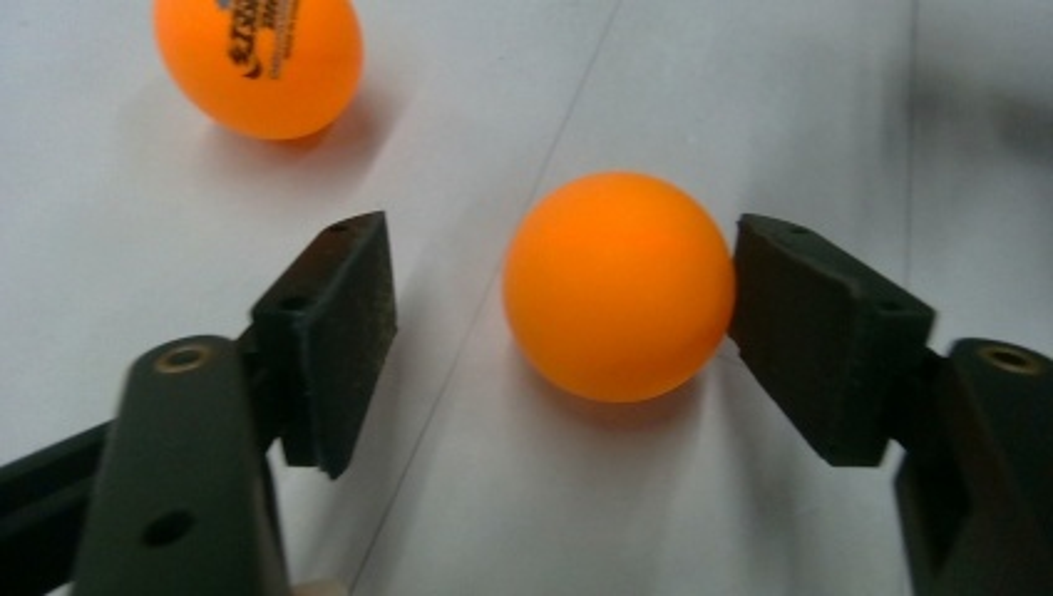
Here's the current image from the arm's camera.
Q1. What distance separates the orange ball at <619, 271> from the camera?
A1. 7.9 cm

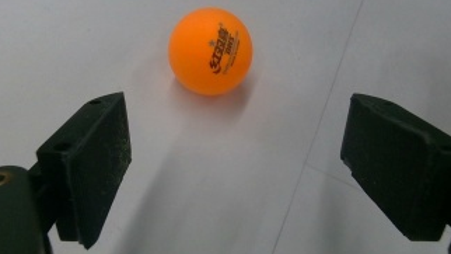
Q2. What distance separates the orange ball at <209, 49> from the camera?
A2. 12.6 cm

